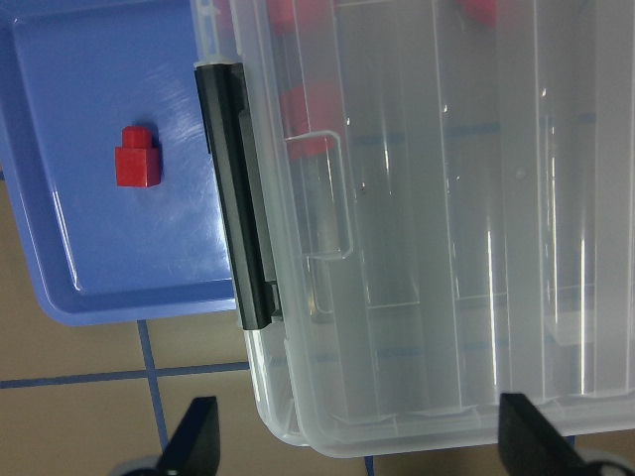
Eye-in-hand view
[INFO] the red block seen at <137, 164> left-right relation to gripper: left
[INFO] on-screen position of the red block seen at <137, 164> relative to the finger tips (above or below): above
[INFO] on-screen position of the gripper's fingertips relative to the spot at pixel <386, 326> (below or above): below
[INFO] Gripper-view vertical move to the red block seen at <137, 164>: up
